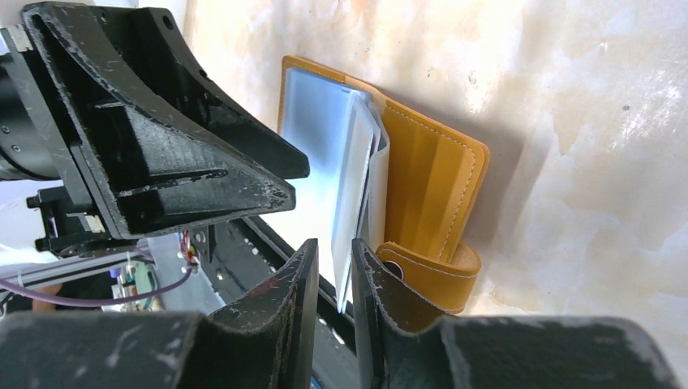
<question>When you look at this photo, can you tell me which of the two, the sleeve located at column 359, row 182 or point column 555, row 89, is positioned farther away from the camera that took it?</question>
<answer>The farther one is the sleeve located at column 359, row 182.</answer>
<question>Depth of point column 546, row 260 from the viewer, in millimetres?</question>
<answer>Looks like 127 millimetres.</answer>
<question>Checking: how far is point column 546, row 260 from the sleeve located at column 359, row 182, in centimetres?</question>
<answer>It comes to 8.3 centimetres.</answer>
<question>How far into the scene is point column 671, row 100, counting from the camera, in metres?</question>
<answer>Roughly 0.094 metres from the viewpoint.</answer>
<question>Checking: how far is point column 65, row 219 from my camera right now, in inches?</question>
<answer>About 14.4 inches from the camera.</answer>
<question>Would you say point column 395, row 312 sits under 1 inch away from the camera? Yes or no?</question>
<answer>No.</answer>
